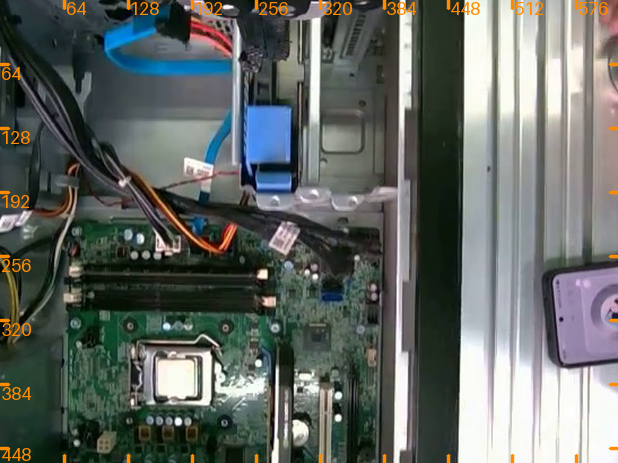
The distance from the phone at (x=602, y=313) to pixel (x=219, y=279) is 30.3 cm.
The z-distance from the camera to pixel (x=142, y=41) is 35.4 cm.
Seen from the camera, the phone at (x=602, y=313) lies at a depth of 36.2 cm.
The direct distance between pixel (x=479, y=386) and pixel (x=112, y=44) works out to 36.0 cm.
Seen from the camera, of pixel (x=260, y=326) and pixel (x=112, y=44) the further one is pixel (x=260, y=326).
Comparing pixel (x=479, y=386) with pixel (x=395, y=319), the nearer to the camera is pixel (x=395, y=319).
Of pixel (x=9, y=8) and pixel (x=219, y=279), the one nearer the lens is pixel (x=9, y=8).
